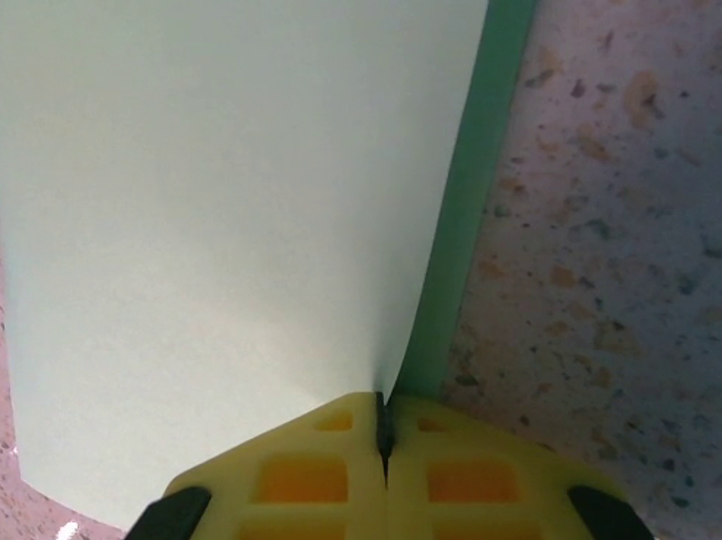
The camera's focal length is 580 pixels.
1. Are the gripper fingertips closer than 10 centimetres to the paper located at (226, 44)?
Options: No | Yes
Yes
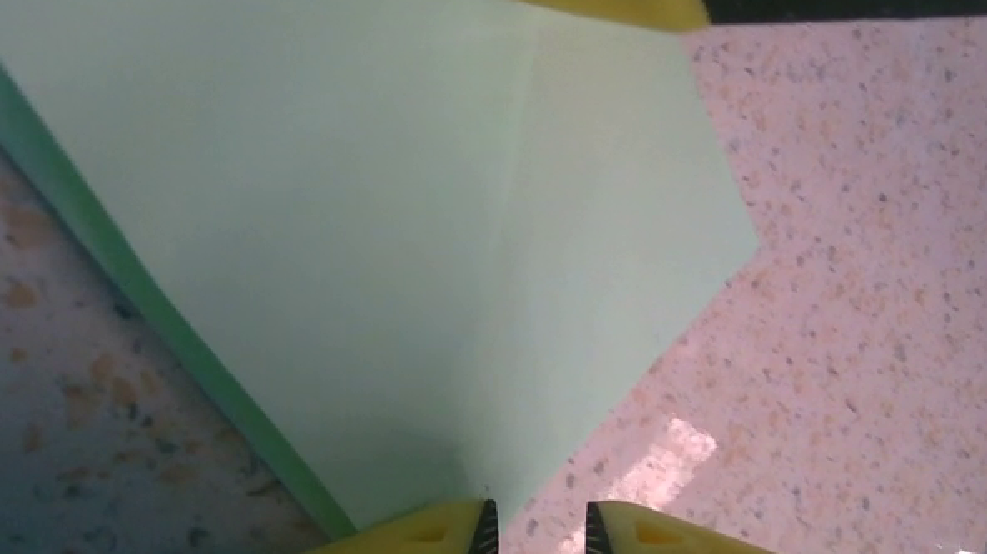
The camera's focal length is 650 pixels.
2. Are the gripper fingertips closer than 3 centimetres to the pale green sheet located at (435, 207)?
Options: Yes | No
No
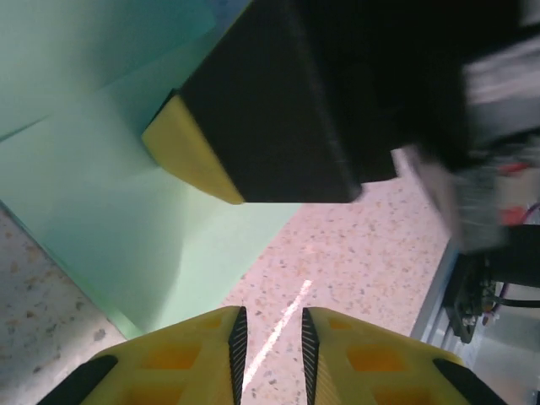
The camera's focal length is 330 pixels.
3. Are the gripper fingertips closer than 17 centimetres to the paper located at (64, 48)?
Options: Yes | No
Yes
